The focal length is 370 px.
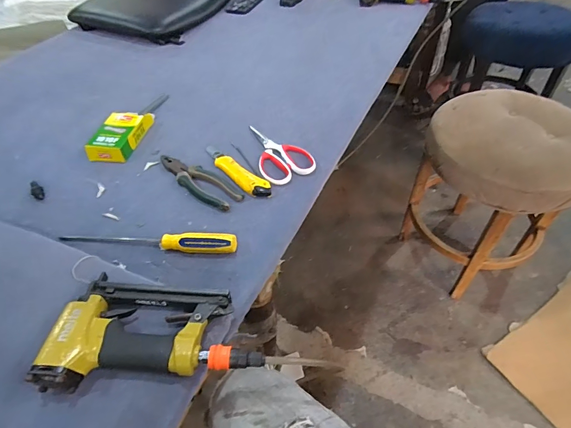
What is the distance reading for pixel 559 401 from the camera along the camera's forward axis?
1.110 meters

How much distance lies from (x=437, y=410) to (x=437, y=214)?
0.744m

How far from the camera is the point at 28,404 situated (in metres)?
0.406

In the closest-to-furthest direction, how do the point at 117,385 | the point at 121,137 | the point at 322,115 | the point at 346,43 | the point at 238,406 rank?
the point at 117,385, the point at 238,406, the point at 121,137, the point at 322,115, the point at 346,43

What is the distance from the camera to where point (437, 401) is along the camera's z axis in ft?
3.525

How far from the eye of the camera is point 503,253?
1.399 meters

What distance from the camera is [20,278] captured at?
0.520m

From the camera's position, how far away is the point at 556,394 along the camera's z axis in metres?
1.120

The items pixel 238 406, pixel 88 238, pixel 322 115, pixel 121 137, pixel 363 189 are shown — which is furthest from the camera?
pixel 363 189

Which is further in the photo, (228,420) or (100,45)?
(100,45)

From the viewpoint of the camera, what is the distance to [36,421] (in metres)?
0.390

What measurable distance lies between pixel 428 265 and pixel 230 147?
97.6cm

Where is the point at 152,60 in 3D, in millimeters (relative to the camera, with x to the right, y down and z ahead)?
(-365, -422, 1006)

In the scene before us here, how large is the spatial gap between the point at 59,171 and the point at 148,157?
0.174m

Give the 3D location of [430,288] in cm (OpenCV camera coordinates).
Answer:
(52.8, 27.0, 133.1)

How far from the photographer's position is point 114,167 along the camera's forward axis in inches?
27.86

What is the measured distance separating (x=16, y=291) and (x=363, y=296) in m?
1.083

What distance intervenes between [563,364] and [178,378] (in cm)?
127.2

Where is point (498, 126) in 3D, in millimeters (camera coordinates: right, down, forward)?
(591, -242, 1014)

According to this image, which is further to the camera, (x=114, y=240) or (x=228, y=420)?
(x=114, y=240)

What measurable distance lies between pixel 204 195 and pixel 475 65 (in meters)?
1.665

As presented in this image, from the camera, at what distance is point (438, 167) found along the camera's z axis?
1033 millimetres

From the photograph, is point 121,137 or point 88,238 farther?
point 121,137
